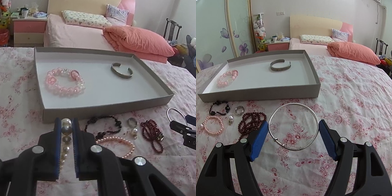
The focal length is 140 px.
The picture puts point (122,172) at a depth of 0.07 metres.
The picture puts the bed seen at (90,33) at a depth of 1.51 metres.
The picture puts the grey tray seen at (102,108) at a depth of 0.24 metres.
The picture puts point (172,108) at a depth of 0.36 metres.
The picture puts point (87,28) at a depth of 1.66 metres.
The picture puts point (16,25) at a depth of 1.45 metres.
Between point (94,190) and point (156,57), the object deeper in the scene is point (156,57).
